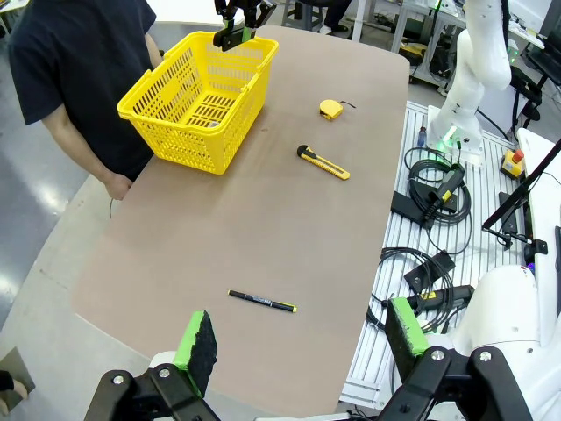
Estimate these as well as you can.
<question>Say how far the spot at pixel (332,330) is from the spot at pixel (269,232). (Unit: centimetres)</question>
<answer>Close to 23.8 cm.</answer>
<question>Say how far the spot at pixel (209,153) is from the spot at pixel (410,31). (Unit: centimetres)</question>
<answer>Close to 262.5 cm.</answer>
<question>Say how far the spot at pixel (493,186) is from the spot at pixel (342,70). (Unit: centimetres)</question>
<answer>Close to 65.0 cm.</answer>
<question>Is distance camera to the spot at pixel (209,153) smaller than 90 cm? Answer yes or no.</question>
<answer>yes</answer>
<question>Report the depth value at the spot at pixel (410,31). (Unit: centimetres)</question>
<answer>233.7 cm.</answer>
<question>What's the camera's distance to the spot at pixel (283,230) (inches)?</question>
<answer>Estimated at 26.3 in.</answer>
